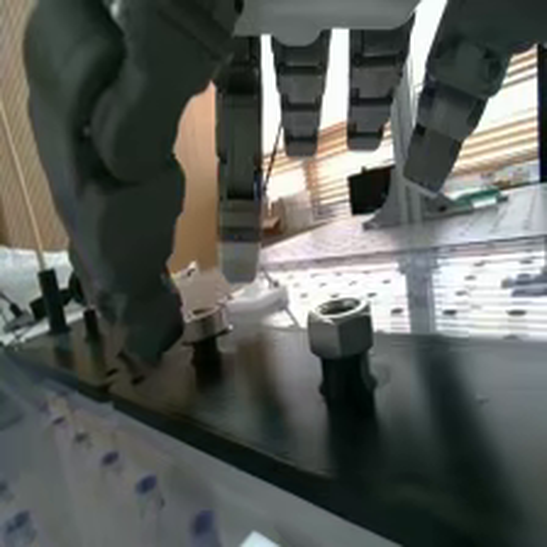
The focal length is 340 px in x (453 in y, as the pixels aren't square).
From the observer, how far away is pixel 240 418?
0.098 metres

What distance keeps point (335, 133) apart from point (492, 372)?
9.640 feet

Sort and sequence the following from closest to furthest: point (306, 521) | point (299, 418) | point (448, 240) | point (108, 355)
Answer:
point (306, 521) → point (299, 418) → point (108, 355) → point (448, 240)

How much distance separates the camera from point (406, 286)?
0.652ft

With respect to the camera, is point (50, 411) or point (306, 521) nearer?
point (306, 521)

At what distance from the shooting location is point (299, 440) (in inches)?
3.28

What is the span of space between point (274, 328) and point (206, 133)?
341.0 centimetres

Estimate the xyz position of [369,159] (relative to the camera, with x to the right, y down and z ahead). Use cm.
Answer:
(74.4, -67.8, 267.5)

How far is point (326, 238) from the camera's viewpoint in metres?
0.519

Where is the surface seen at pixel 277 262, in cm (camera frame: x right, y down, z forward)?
(0.0, -0.9, 40.7)

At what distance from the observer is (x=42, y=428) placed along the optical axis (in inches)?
5.53

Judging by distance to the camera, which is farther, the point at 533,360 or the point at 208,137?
the point at 208,137

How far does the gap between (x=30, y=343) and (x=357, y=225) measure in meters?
0.479

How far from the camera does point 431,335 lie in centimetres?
11.9

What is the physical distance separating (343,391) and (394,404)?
0.58 inches

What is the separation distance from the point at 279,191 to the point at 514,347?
10.892 ft

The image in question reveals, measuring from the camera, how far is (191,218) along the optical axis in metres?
3.123

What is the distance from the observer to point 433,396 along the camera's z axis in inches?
3.43

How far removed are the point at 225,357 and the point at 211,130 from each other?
3478mm

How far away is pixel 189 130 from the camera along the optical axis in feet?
10.391

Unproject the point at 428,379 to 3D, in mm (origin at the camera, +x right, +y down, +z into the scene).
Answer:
(43, 23, 95)

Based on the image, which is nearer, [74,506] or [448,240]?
[74,506]

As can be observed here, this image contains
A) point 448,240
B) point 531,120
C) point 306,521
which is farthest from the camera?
point 531,120
